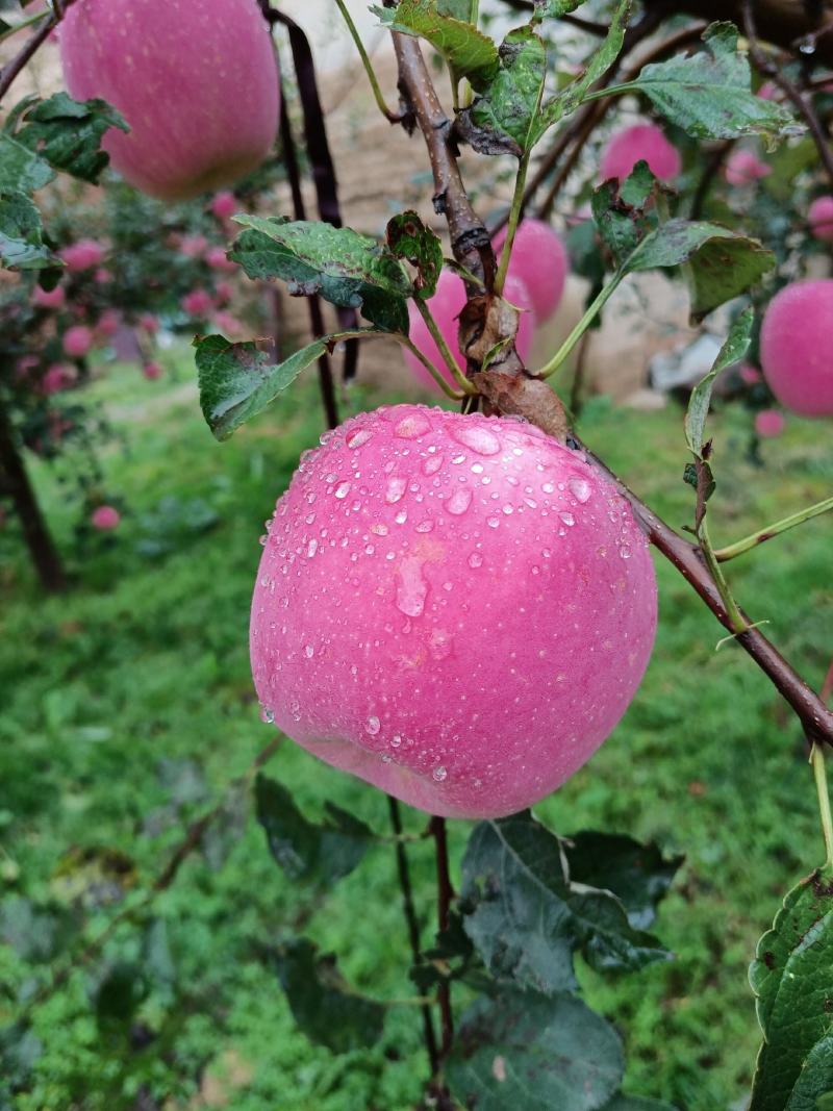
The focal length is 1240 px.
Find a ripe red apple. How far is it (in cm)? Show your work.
Pixel: (450, 609)
Edge pixels: (310, 452), (586, 759)
Span in the image = √((586 - 310)² + (759 - 452)²) = 413 px
Real span ≈ 8.5 cm
Depth = focal length · real span / span in the image = 1240 · 8.5 / 413 = 25.5 cm
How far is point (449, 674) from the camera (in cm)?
24.9
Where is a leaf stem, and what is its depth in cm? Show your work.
Pixel: (512, 225)
Edge pixels: (498, 296), (527, 154)
Span in the image = √((527 - 498)² + (296 - 154)²) = 145 px
Real span ≈ 3.0 cm
Depth = focal length · real span / span in the image = 1240 · 3.0 / 145 = 25.7 cm
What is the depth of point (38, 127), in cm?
31.6
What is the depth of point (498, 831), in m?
0.322
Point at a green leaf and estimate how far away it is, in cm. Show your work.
Pixel: (541, 909)
Edge pixels: (465, 851), (621, 968)
Span in the image = √((621 - 465)² + (968 - 851)²) = 195 px
Real span ≈ 4.9 cm
Depth = focal length · real span / span in the image = 1240 · 4.9 / 195 = 31.2 cm
